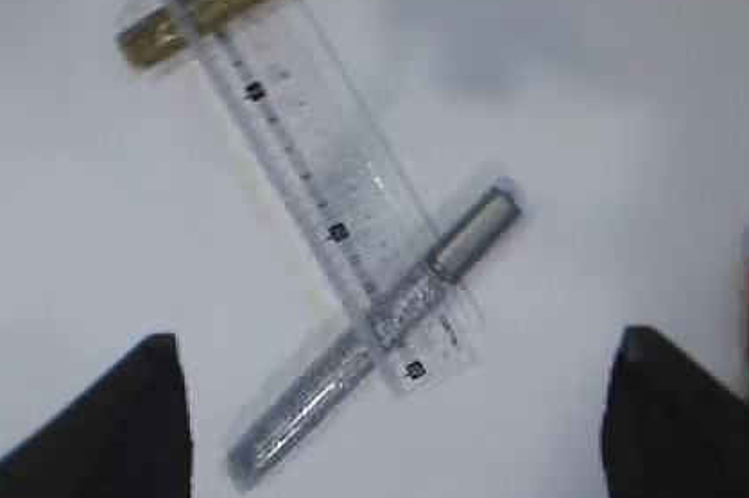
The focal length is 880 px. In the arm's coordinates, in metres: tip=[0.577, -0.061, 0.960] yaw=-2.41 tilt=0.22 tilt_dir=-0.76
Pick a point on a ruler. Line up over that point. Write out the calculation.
Ruler: at (314, 140)
Where the gripper would land: (394, 142)
Error right in the picture ≈ -0.026 m
Error up in the picture ≈ 0.001 m
Picture right, in the arm's axes = (cos(yaw), sin(yaw)) = (cos(-2.41), sin(-2.41)) = (-0.744, -0.668)
Picture up, in the arm's axes = (-sin(yaw), cos(yaw)) = (0.668, -0.744)
Move = error right × picture right + error up × picture up = -0.026 × (-0.744, -0.668) + 0.001 × (0.668, -0.744) = (0.020, 0.017) m
Target = tip + move = (0.577, -0.061) + (0.020, 0.017) = (0.597, -0.044) m
Distance to move = √(0.020² + 0.017²) = 0.026 m
Lined up to begin with (within 0.02 m)? 0.026 ≥ 0.02, so no
